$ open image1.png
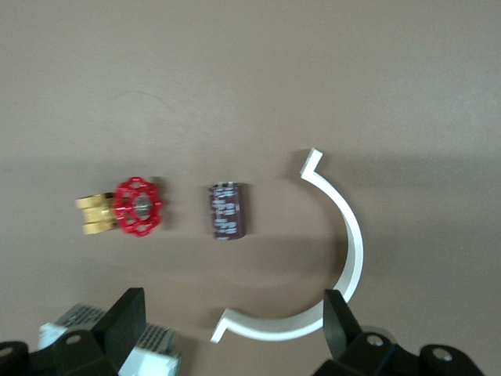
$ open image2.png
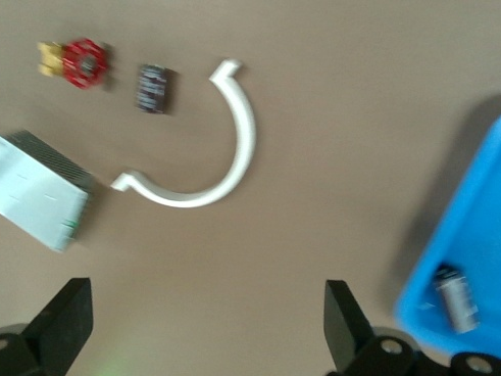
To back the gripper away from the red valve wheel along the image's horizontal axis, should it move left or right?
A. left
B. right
B
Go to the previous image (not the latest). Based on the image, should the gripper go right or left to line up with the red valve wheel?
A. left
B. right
A
